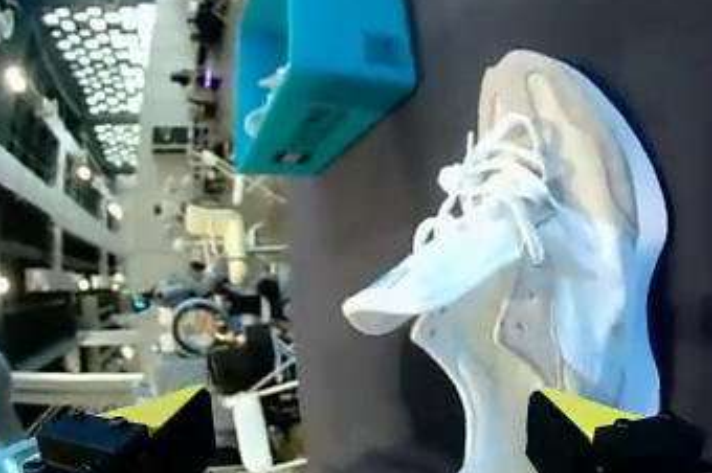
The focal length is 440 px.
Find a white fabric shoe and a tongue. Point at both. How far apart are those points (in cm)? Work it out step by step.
White fabric shoe: pixel (522, 283), depth ≈ 18.7 cm
Tongue: pixel (465, 254), depth ≈ 18.6 cm
Offset across the image ≈ 3.0 cm
Depth offset = 18.7 - 18.6 = 0.1 cm
Distance = √(offset across the image² + depth offset²) = √(3.0² + 0.1²) = 3.0 cm
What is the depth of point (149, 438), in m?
0.077
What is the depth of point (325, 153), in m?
0.647
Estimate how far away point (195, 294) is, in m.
3.238
